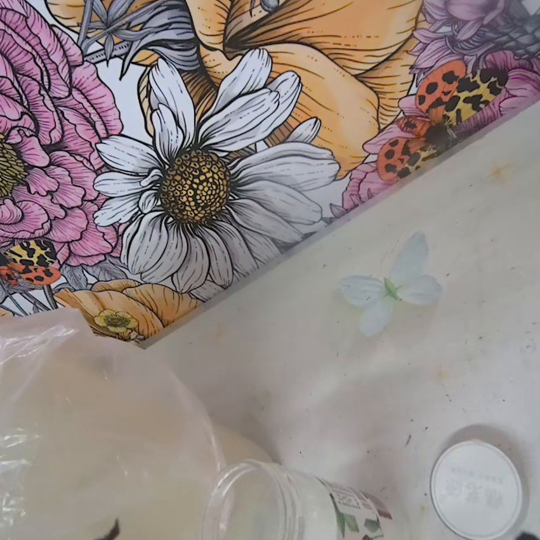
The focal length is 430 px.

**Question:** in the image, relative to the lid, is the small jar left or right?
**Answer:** left

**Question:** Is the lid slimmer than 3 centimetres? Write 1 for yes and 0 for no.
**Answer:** 0

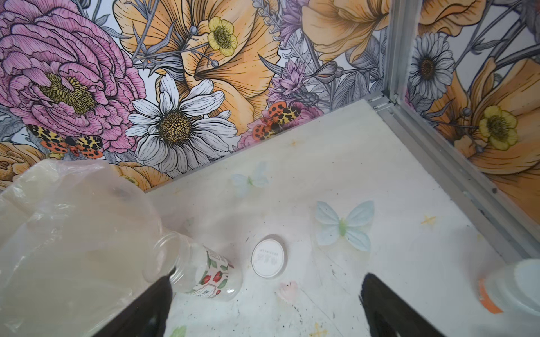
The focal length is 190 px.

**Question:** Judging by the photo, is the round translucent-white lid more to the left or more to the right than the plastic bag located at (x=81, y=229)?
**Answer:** right

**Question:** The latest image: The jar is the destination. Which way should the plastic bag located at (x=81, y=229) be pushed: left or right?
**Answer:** right

